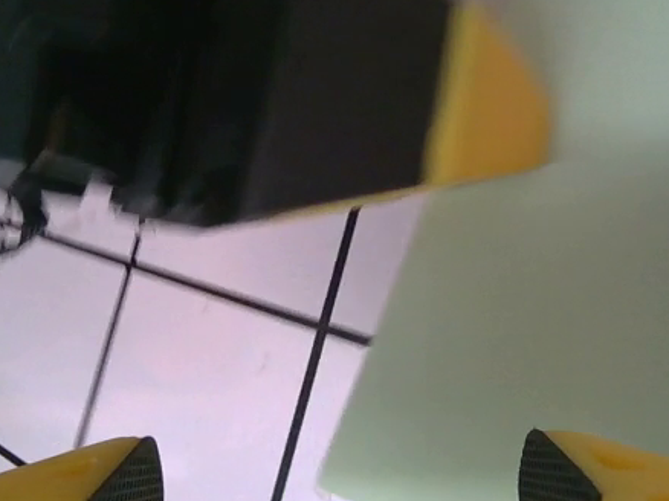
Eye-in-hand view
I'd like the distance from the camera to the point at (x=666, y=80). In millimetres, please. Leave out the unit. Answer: 164
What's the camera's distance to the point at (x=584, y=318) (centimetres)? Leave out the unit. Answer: 16.4
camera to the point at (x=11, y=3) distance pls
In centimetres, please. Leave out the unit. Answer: 8.3
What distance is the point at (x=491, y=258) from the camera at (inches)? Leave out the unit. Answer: 7.1
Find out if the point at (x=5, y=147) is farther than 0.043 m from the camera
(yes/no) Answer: yes
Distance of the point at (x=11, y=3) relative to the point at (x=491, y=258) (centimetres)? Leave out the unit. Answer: 13.8
